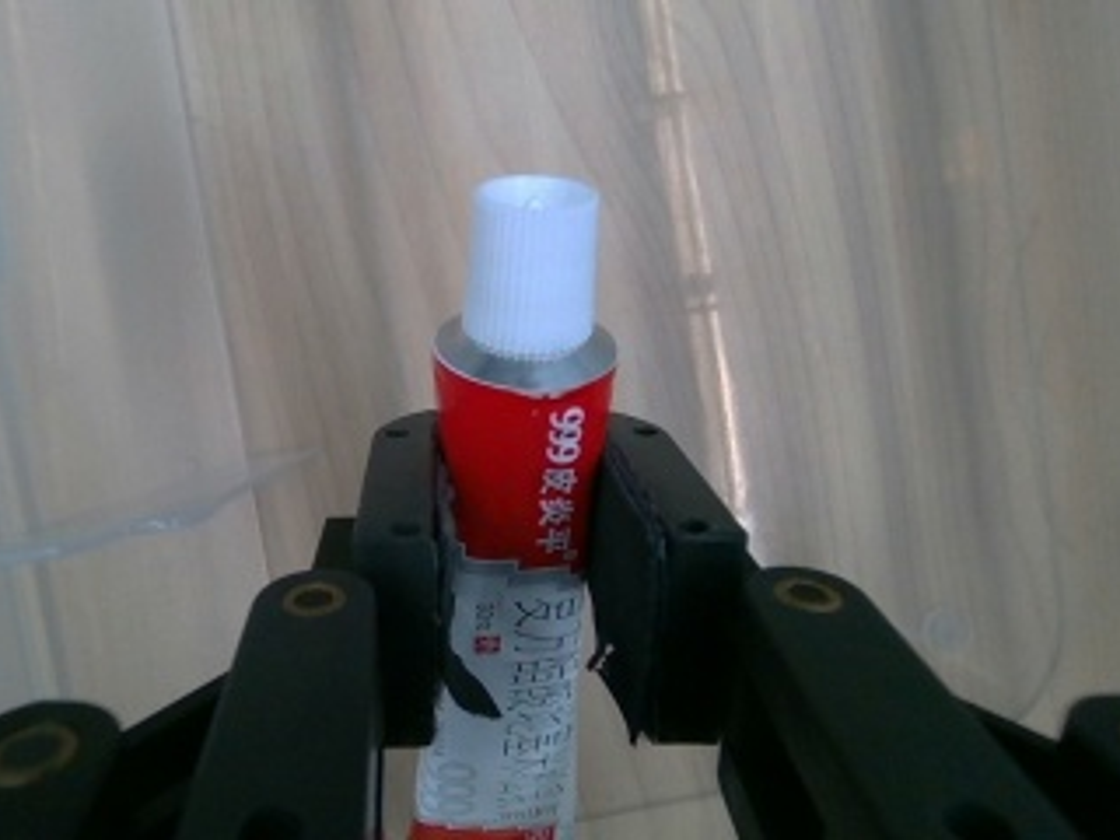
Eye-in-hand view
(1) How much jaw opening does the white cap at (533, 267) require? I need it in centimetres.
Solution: 1.4 cm
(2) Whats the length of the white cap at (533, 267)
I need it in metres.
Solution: 0.020 m
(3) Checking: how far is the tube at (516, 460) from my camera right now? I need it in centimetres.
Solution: 8.7 cm
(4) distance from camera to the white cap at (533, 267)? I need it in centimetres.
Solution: 8.2 cm
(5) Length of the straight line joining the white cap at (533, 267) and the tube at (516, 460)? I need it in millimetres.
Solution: 22 mm
